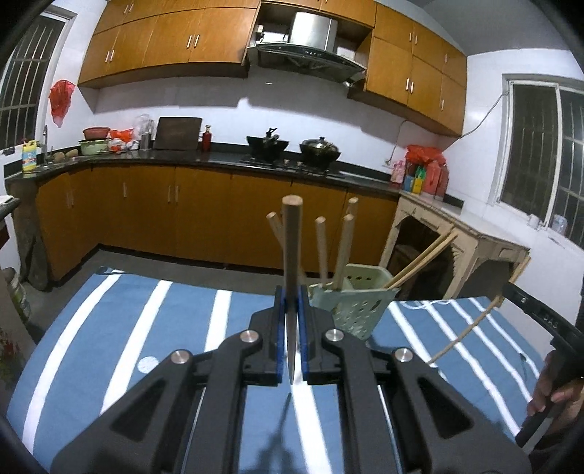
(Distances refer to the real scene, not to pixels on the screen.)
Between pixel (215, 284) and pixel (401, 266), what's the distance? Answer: 1.27 m
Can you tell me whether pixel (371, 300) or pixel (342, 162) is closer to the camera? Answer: Pixel (371, 300)
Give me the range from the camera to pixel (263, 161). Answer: 1.51 m
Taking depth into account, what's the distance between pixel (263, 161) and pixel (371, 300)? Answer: 1.39 m
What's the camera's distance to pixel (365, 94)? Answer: 1.47 m
